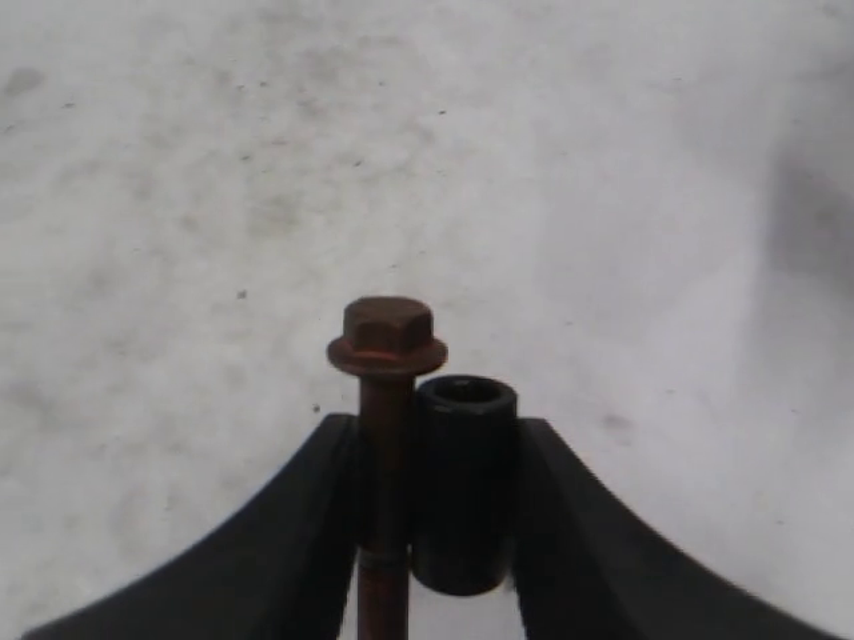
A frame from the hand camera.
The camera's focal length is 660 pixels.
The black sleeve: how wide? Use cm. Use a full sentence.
A grasp on the black sleeve requires a jaw opening of about 1.7cm.
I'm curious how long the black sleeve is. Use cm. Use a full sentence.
Tip to tip, the black sleeve measures about 3.7cm.
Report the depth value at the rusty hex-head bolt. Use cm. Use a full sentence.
In camera coordinates, the rusty hex-head bolt has a depth of 10.8cm.
